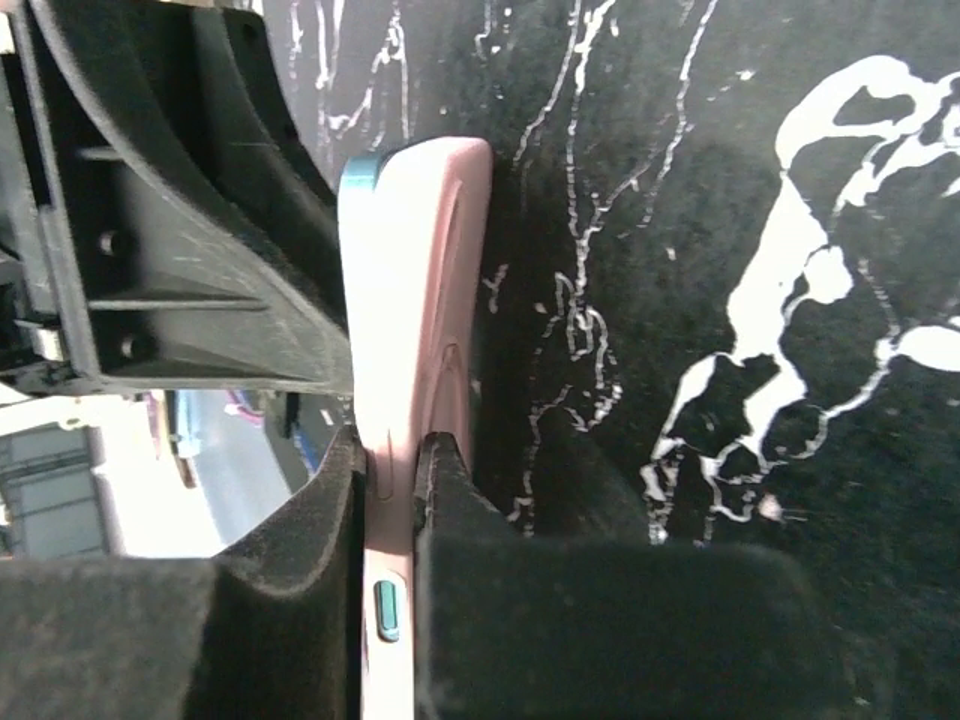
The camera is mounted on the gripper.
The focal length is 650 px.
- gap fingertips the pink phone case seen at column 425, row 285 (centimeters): 4
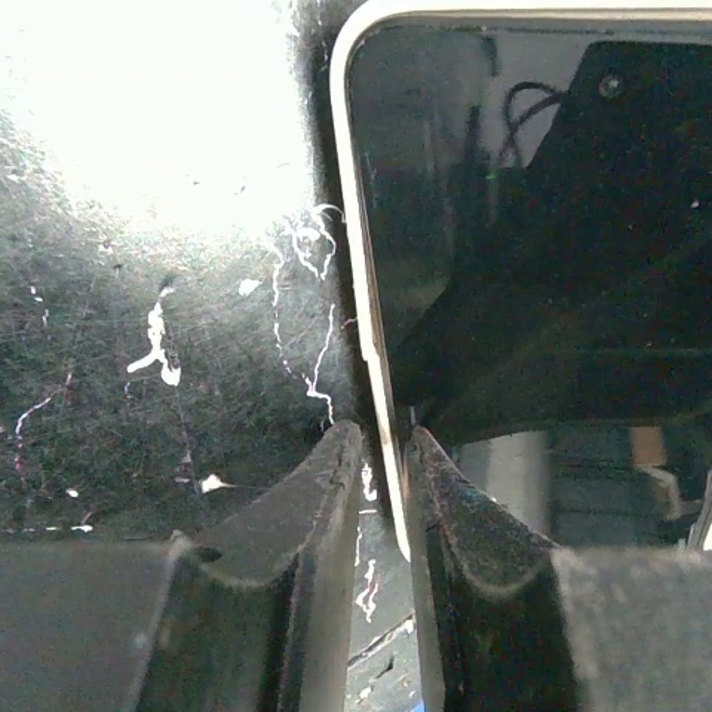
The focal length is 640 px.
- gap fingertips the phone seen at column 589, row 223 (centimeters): 7
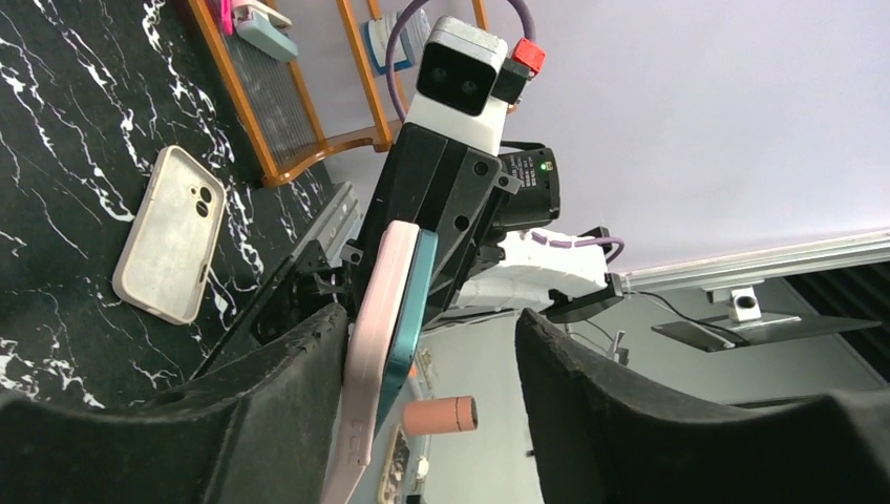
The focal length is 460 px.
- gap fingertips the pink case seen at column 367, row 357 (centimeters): 3
